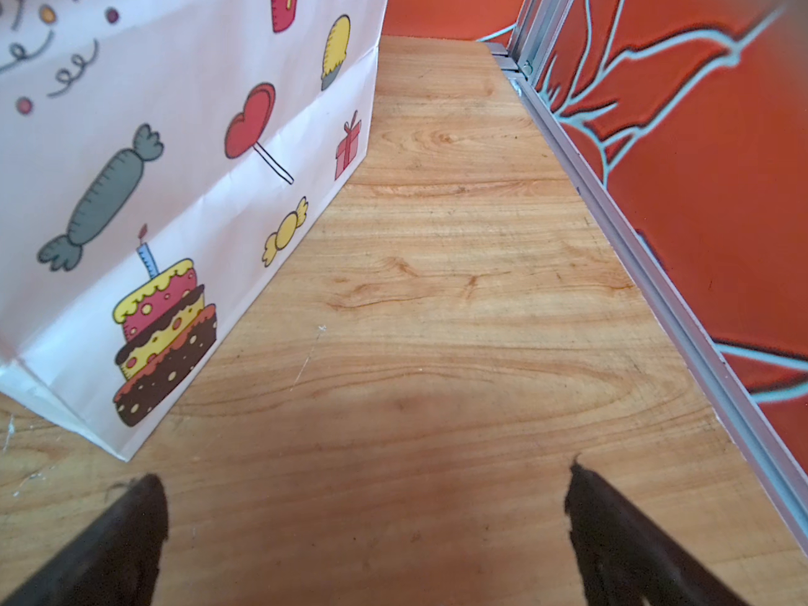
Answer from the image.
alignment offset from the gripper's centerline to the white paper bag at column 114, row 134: Left 6.2 cm and up 6.8 cm.
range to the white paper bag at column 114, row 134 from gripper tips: 10.0 cm.
